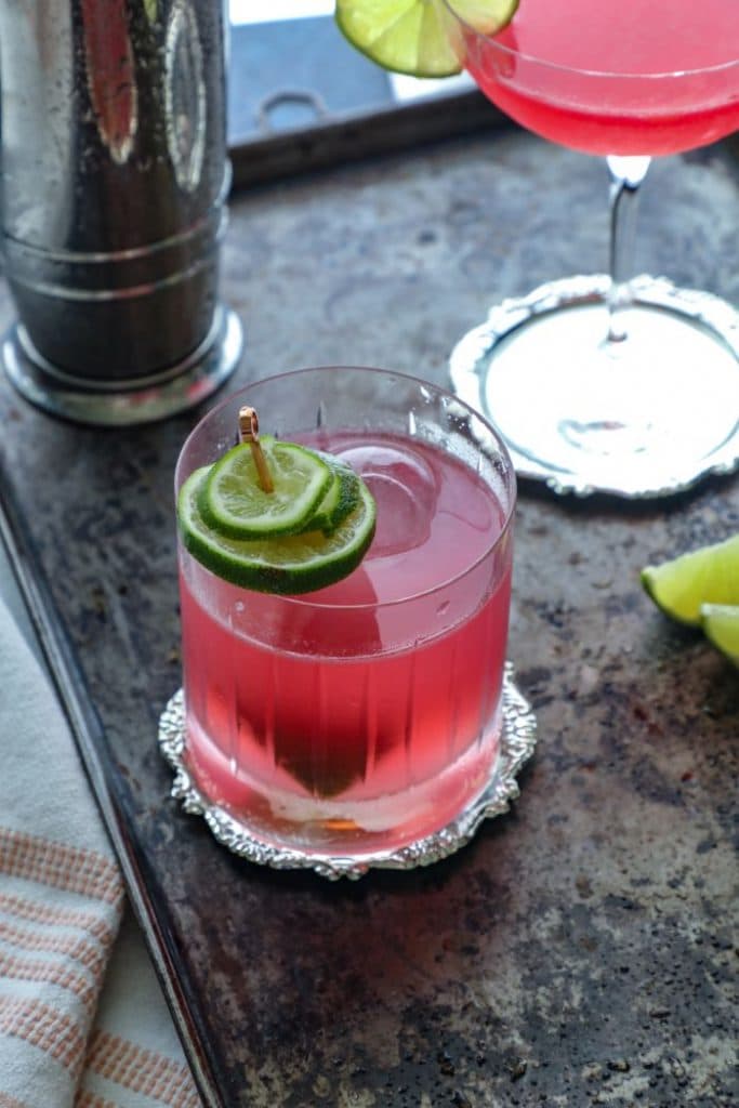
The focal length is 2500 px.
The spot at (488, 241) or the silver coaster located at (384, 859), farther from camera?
The spot at (488, 241) is more distant.
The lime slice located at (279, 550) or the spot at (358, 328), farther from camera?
The spot at (358, 328) is more distant.
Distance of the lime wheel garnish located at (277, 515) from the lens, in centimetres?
Estimated at 59.4 centimetres.
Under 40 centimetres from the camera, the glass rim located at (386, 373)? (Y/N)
N
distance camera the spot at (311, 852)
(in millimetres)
Roughly 665 millimetres from the viewpoint.
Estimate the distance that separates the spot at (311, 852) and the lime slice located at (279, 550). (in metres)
Best guess: 0.107 metres.
